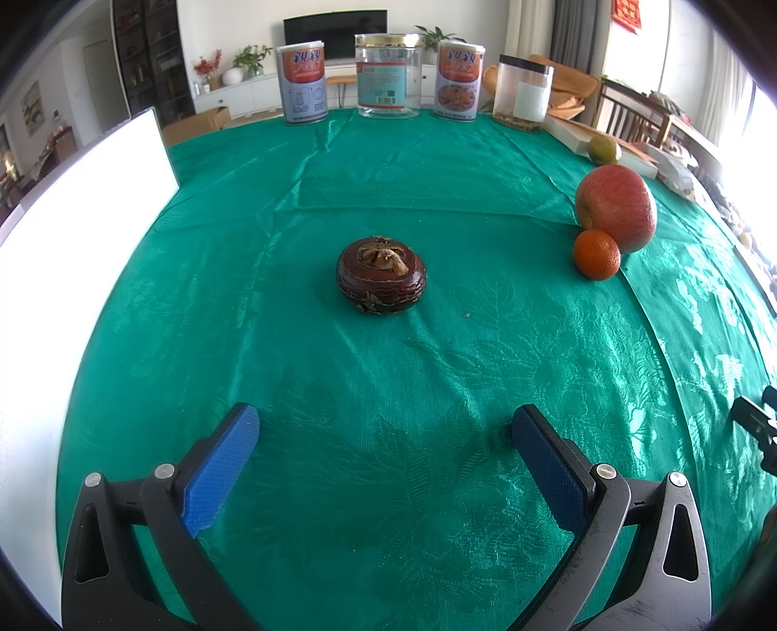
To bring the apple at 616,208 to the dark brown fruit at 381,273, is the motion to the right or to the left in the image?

left

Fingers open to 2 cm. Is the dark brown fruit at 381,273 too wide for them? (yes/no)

yes

